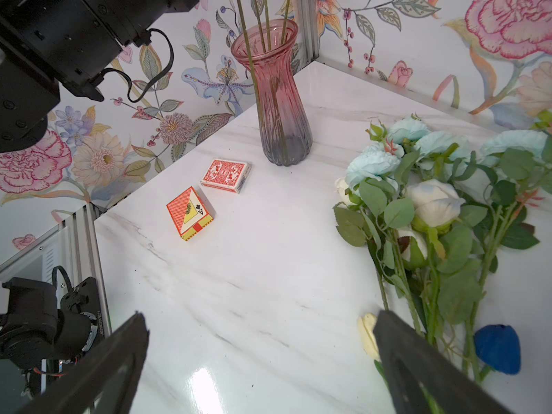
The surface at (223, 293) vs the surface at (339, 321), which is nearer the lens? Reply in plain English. That's the surface at (339, 321).
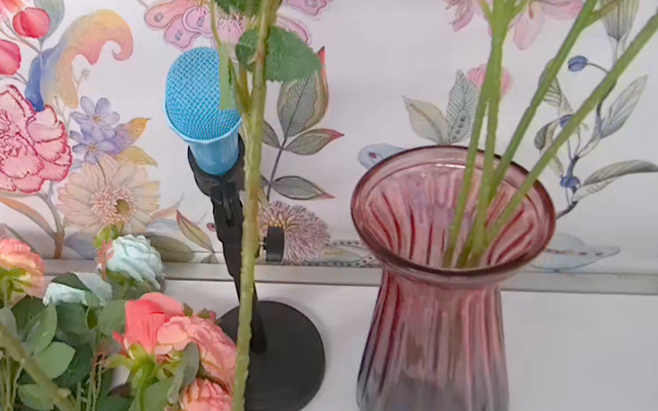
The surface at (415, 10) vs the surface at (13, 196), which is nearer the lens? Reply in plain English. That's the surface at (415, 10).
